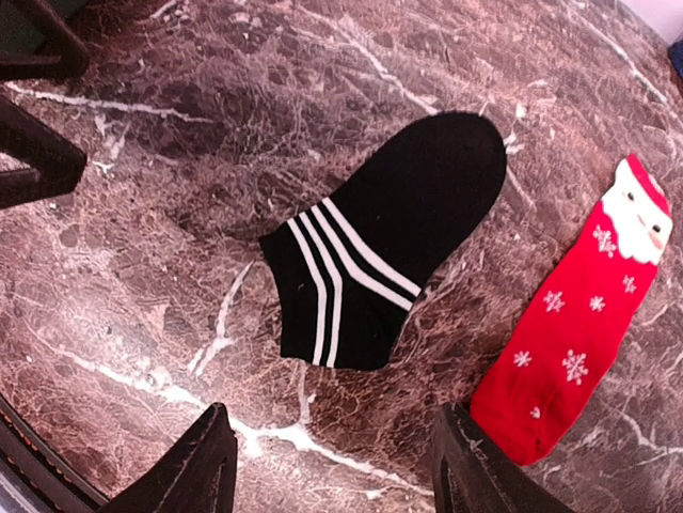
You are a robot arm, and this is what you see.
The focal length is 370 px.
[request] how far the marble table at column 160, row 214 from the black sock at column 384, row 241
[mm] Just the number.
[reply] 134
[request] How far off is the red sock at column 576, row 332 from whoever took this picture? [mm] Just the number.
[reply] 199
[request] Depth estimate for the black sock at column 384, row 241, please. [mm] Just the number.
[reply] 206
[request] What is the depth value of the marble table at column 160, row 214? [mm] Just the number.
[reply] 203
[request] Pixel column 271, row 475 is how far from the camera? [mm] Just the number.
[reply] 180
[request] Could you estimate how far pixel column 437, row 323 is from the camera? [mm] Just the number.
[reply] 202
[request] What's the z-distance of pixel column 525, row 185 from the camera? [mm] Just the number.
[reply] 223
